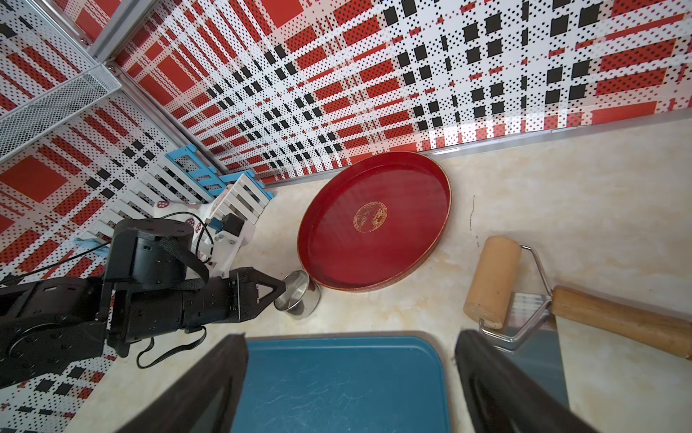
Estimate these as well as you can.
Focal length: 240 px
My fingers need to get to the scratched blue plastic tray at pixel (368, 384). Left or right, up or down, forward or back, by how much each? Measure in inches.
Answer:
I'd say 0.9 inches to the right, 8.6 inches down and 4.5 inches forward.
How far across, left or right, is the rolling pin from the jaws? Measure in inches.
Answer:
9.5 inches to the right or so.
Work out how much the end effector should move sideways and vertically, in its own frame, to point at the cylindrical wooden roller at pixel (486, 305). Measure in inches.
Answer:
The sideways and vertical offset from the gripper's axis to the cylindrical wooden roller at pixel (486, 305) is 5.8 inches to the right and 4.4 inches down.
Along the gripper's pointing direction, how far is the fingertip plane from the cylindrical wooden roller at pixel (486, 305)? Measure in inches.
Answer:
I'd say 5.1 inches.
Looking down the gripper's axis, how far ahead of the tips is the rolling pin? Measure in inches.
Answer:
3.7 inches.
